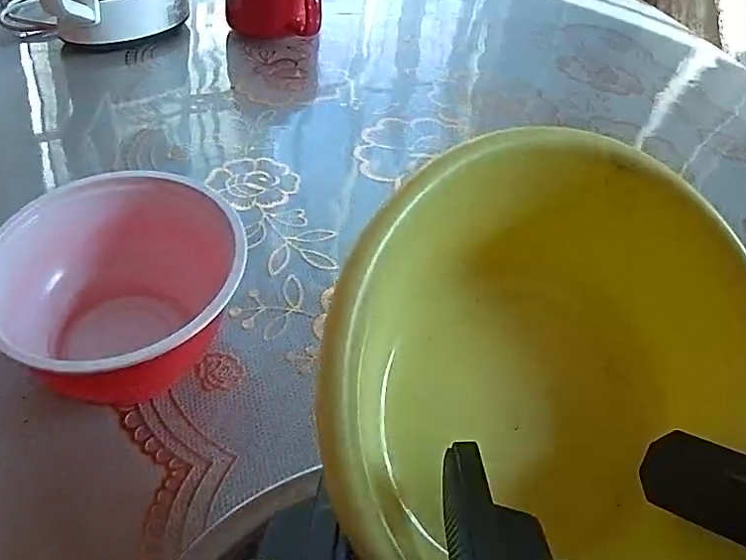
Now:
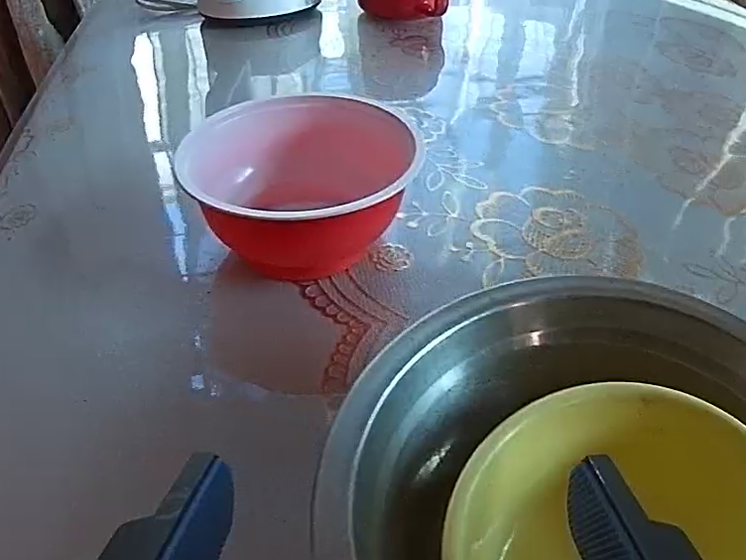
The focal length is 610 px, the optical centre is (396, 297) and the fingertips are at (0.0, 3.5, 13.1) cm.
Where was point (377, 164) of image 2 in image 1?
[196, 272]
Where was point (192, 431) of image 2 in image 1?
out of view
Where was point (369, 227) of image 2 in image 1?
[186, 358]
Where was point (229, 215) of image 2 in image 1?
[27, 366]
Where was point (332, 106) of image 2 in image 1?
[154, 191]
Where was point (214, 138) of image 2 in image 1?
[20, 243]
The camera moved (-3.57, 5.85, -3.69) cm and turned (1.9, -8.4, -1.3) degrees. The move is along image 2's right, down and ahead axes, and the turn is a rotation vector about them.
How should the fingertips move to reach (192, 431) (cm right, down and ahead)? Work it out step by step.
Match in image 1: out of view, so can't triangulate
Estimated depth ≈ 22.0 cm
Right of the camera ≈ -7.8 cm
Down from the camera ≈ 5.1 cm
From the fingertips = (right, down, depth) - fingertips = (-7.8, 5.1, 22.0) - (0.0, 3.5, 13.1) = (-7.8, 1.6, 8.9) cm
Would the fingertips close on that exact spot? no
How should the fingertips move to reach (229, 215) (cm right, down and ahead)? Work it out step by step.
Match in image 1: (27, 366)
Lens distortion: noticeable, but triangulation still works here
With the camera's turn undone = (27, 366) rotated by (-1.9, 8.4, 1.3) degrees = (137, 374)
Parallax in y = 374 - 215 = 159 px
Pixels from centre = 374 - 297 = 77 px
Depth = (focal length * move down - pixels from centre * move ahead) / parallax = (610 * 5.85 - 77 * (-3.69)) / 159 = (3568.5 - (-284.13)) / 159 = 3852.63 / 159 = 24.2 cm
Right of the camera ≈ -6.8 cm
Down from the camera ≈ -3.3 cm
From the fingertips = (right, down, depth) - fingertips = (-6.8, -3.3, 24.2) - (0.0, 3.5, 13.1) = (-6.8, -6.8, 11.1) cm
Would the fingertips close on that exact spot? no
